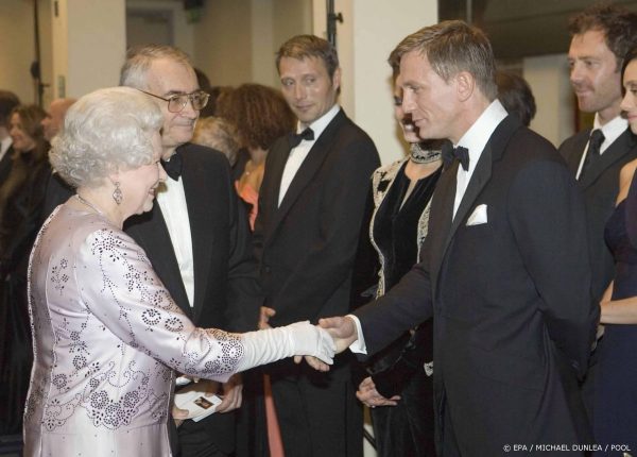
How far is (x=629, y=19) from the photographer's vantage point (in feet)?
12.0

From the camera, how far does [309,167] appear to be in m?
3.83

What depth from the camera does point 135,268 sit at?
222 centimetres

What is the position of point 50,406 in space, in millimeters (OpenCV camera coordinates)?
(-676, 449, 2301)

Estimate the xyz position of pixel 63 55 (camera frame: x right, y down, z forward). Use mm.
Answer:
(-2358, -1593, 8422)

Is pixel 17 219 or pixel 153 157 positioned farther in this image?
pixel 17 219

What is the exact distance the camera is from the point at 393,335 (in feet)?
9.62

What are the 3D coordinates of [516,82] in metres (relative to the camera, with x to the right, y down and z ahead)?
(0.79, -0.58, 3.64)

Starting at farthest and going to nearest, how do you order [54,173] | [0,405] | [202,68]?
1. [202,68]
2. [0,405]
3. [54,173]

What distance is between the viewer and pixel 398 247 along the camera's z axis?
327cm

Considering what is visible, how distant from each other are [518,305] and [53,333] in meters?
1.21

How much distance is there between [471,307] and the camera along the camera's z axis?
249cm

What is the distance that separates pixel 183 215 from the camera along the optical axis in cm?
317

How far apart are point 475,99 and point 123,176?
1.02m

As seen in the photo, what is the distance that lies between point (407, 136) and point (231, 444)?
4.28 feet

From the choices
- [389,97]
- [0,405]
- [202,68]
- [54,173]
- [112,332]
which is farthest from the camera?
[202,68]

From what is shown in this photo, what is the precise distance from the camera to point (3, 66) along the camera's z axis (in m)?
12.4

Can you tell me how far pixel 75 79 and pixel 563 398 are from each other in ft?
21.9

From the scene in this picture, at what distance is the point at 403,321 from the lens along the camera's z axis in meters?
2.91

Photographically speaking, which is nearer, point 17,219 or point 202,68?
point 17,219

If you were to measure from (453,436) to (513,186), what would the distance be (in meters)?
0.74

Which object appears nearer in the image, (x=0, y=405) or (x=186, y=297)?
(x=186, y=297)

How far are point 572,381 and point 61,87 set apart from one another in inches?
273
